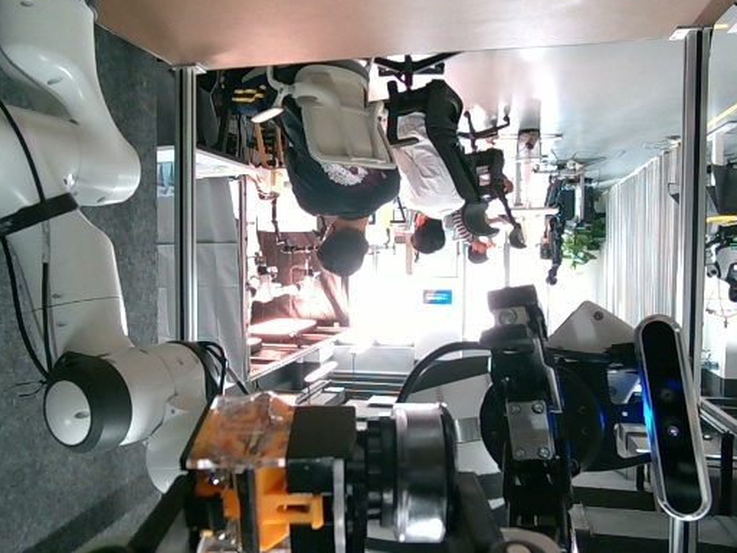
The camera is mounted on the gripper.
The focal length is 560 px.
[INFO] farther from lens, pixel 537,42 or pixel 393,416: pixel 537,42
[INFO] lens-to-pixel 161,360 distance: 0.631 metres
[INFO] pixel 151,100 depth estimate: 1.386 metres
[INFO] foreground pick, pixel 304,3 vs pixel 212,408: pixel 212,408
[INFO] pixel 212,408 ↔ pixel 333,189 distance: 2.059 metres
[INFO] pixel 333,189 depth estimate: 2.174 metres
